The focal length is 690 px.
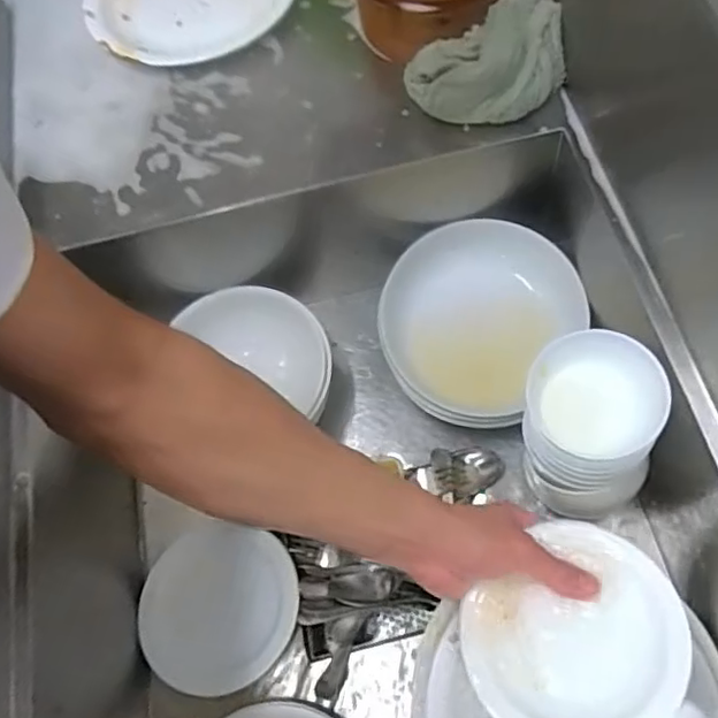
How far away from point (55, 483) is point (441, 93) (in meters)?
0.510

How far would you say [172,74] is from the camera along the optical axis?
72.5 centimetres

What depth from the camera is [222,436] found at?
420mm

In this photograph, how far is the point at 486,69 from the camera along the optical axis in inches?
22.79

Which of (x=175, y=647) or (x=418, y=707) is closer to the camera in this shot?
(x=418, y=707)

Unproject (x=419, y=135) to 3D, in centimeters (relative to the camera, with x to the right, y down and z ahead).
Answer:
(5.8, -21.1, 64.3)

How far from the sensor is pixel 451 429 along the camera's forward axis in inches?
28.47

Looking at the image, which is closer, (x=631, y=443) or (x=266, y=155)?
(x=631, y=443)

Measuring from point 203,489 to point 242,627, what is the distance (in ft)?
1.000

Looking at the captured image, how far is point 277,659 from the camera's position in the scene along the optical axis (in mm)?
664

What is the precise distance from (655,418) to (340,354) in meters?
0.371

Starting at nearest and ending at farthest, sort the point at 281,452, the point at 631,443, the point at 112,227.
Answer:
the point at 281,452, the point at 631,443, the point at 112,227

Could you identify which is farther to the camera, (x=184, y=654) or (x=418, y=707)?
(x=184, y=654)

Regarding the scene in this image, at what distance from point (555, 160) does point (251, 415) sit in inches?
16.66

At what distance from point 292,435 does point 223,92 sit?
42.4cm

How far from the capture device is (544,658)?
1.574ft

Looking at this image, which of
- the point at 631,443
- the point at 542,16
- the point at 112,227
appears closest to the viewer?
the point at 631,443

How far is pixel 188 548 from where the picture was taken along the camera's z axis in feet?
2.298

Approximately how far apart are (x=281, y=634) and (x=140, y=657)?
13.7 cm

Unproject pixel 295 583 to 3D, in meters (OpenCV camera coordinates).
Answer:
(-0.060, 0.216, 0.682)

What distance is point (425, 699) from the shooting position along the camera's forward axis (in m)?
0.581

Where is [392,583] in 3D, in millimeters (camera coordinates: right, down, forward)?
(34, 216, 676)

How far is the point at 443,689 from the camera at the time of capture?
580 millimetres
